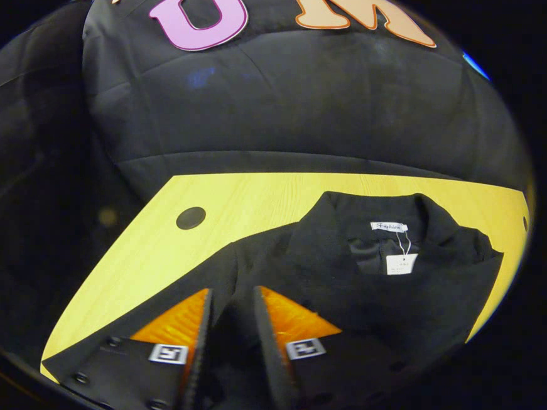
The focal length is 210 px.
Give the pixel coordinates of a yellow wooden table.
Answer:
(243, 206)

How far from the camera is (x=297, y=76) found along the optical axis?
0.376 metres

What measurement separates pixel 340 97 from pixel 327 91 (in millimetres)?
31

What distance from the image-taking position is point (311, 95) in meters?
0.401

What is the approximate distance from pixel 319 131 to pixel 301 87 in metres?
0.124

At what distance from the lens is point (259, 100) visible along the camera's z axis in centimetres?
43.9

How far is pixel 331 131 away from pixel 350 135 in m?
0.044

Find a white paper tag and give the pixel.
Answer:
[401,264]

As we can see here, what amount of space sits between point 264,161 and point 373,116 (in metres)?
0.321

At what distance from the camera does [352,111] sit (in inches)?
15.69

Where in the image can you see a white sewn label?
[389,226]

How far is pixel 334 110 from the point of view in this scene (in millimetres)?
410

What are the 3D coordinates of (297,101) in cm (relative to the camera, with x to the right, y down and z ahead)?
(6.8, -26.7, 42.0)

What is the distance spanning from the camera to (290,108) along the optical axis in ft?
1.431

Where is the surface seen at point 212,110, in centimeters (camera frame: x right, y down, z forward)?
(-14.6, -28.9, 48.3)

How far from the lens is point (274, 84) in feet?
1.320

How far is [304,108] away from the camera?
42.9 cm
